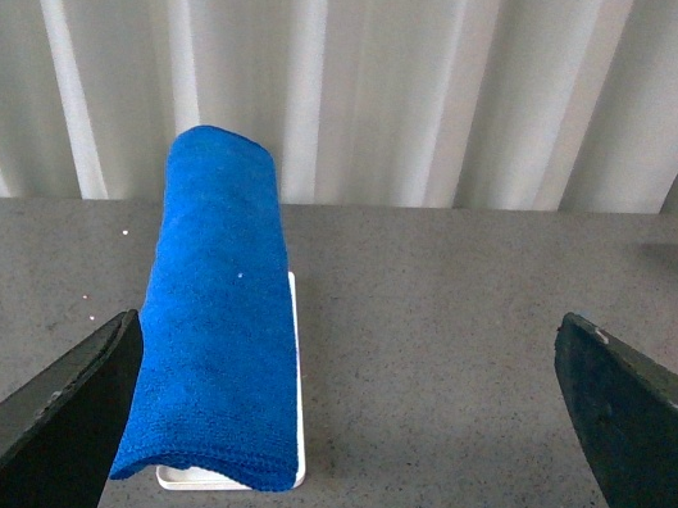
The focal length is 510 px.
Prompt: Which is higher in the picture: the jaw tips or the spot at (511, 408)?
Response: the jaw tips

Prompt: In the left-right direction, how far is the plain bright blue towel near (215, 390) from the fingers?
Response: left by 51 mm

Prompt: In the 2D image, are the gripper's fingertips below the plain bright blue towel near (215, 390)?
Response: no

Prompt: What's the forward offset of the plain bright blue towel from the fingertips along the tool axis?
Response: 111 mm

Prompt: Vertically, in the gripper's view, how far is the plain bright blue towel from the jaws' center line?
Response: down by 139 mm

